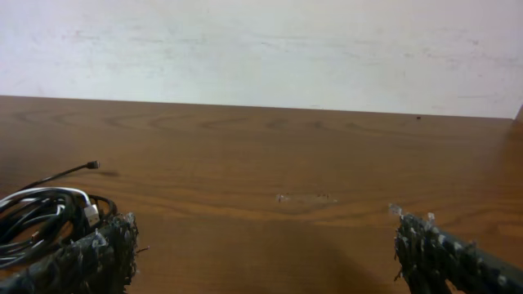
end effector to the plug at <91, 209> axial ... 0.177m
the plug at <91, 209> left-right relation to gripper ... left
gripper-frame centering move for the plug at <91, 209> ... left by 0.198m / down by 0.125m
